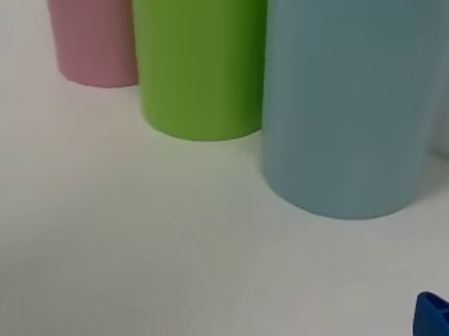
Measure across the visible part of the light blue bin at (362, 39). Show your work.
Real size ≈ 13.8 cm
Opposite edges: (267, 62), (447, 67)
Size in pixels = √((447 - 267)² + (67 - 62)²) = 180 px
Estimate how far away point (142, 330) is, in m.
0.394
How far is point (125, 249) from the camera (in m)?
0.459
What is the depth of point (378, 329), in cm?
39.5
